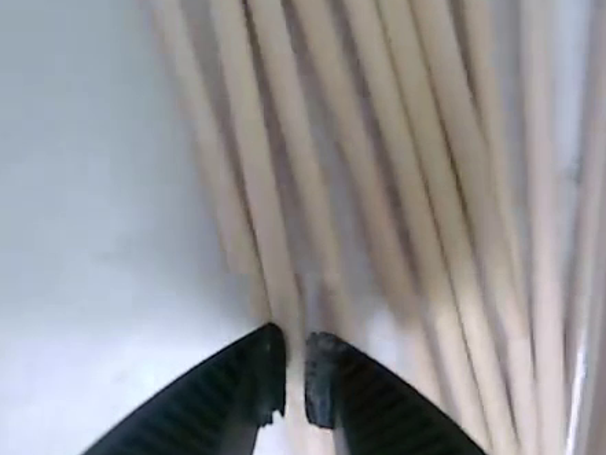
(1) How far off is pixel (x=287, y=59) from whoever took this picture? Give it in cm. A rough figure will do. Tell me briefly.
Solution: Roughly 13 centimeters from the viewpoint.
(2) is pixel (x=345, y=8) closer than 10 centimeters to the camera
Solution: No.
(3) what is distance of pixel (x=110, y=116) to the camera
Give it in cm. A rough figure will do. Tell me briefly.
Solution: Roughly 14 centimeters from the viewpoint.
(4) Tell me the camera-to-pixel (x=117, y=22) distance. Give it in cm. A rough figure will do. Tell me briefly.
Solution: About 13 centimeters.
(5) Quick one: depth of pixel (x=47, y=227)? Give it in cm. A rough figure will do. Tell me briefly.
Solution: The depth is 14 centimeters.
